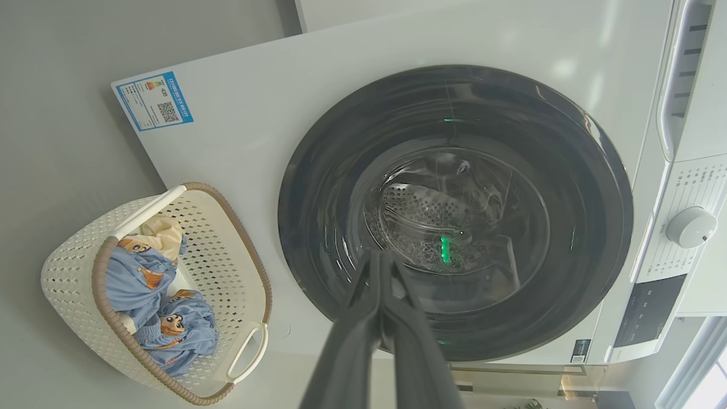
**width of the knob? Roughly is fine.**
roughly 0.05 meters

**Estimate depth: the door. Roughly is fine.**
roughly 0.51 meters

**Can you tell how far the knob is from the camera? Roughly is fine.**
roughly 0.39 meters

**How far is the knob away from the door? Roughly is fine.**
roughly 0.29 meters

